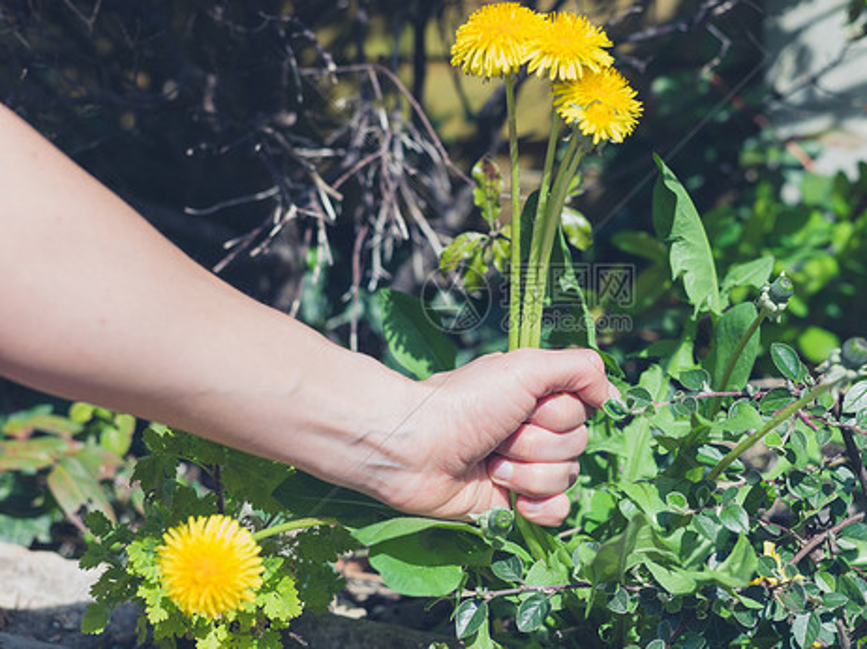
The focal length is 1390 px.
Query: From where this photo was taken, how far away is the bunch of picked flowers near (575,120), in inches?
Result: About 29 inches.
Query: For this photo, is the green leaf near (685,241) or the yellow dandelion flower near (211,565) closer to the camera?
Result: The yellow dandelion flower.
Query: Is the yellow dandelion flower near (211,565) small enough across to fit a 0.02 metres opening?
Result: No.
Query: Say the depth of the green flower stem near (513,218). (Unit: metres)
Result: About 0.77 metres.
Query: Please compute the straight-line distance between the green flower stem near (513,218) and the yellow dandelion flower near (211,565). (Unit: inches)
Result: About 10 inches.
